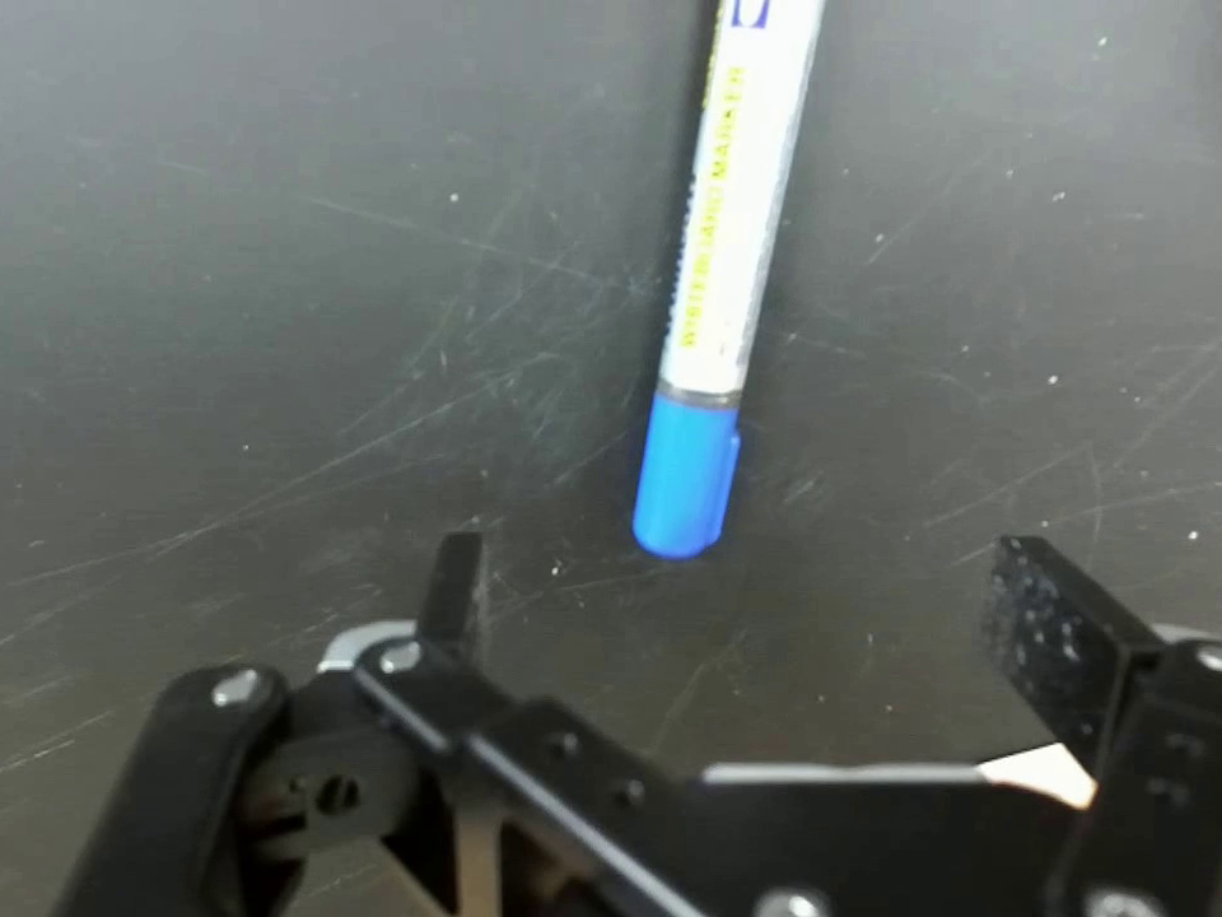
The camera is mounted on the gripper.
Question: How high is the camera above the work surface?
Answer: It's 7.9 inches up.

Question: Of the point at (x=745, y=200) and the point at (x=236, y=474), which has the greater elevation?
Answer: The point at (x=745, y=200) is higher.

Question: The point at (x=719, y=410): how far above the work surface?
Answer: It's 0.8 inches up.

